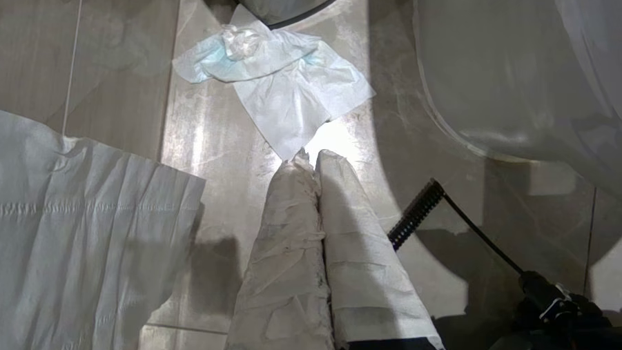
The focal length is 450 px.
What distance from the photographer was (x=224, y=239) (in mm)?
607

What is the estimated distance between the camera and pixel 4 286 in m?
0.112

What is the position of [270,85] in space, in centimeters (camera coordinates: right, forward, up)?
(-5.9, 63.0, 12.5)

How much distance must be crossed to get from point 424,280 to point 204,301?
1.010 ft

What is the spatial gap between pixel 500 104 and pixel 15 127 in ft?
1.726

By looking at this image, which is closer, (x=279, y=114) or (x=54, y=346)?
(x=54, y=346)

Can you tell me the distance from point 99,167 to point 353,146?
0.501 meters

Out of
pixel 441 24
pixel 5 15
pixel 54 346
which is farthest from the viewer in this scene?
pixel 441 24

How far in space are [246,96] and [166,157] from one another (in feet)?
0.463

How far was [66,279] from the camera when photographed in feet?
0.486

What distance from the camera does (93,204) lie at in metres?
0.161

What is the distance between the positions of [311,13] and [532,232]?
0.436 m

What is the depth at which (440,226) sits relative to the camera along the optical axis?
64.4 cm

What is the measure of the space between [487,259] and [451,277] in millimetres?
56

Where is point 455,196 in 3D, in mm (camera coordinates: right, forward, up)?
(200, 648, -30)

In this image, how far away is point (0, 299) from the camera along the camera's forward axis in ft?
0.365

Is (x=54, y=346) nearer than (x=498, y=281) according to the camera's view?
Yes

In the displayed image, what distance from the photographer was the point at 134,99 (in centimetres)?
49.2

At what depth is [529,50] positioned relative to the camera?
39.9 centimetres

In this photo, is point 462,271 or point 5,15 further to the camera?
point 462,271

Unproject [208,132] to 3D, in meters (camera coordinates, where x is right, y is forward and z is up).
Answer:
(-0.146, 0.624, 0.061)

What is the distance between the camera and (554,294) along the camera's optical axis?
0.488 meters

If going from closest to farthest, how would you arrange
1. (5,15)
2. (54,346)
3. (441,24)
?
(54,346), (5,15), (441,24)
